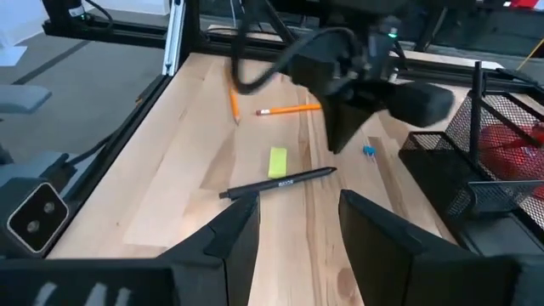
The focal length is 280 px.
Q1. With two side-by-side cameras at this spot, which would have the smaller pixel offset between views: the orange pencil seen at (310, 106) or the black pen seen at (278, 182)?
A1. The orange pencil

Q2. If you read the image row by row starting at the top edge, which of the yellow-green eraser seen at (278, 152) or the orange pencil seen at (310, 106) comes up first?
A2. The orange pencil

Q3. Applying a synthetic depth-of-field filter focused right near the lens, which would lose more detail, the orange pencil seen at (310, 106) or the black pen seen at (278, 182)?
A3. The orange pencil

